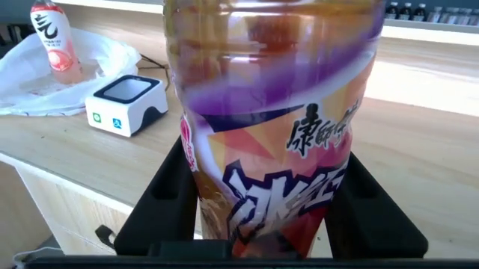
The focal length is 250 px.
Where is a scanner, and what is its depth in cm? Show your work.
Location: (126, 104)
Opposite edges: (92, 126), (162, 83)
Apparent size = sqrt((162 - 92)^2 + (126 - 83)^2) = 82 px
True size: about 14.0 cm
Distance = focal length * true size / apparent size = 250 * 14.0 / 82 = 42.7 cm
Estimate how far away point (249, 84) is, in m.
0.06
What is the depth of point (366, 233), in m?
0.07
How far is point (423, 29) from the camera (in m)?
0.42
